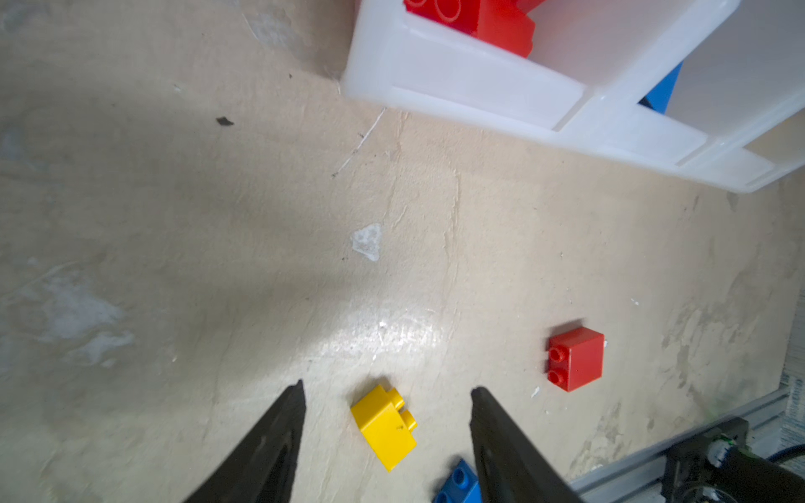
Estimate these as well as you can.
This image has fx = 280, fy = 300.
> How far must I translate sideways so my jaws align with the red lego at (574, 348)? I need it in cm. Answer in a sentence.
Lining my fingers up with the red lego at (574, 348) takes a sideways move of 12.8 cm right.
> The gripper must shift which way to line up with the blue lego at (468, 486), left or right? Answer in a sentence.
Measured against the claw, the blue lego at (468, 486) lies right.
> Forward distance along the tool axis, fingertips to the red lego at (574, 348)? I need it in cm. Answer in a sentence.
Along where the gripper points, the separation between its tips and the red lego at (574, 348) is 7.9 cm.
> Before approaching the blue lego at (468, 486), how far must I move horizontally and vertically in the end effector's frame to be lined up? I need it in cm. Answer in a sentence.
Aligning the claw with the blue lego at (468, 486) in the tool frame takes 4.8 cm right and 10.7 cm down.
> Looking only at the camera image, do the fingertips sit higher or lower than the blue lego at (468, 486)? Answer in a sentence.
In the camera image, the fingertips appear higher than the blue lego at (468, 486).
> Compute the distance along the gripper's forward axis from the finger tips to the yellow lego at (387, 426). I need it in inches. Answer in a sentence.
The forward offset of the yellow lego at (387, 426) from the gripper's fingertips along the approach axis is 0.9 in.
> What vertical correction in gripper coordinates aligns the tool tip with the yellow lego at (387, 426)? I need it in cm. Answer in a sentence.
The gripper's vertical error to the yellow lego at (387, 426), expressed in its own frame, is 4.8 cm down.
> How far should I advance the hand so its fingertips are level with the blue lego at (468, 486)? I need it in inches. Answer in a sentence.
The axial distance from the jaws to the blue lego at (468, 486) is 1.1 in.
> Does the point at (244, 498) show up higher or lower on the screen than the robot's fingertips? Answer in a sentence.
The point at (244, 498) is lower in the photo.
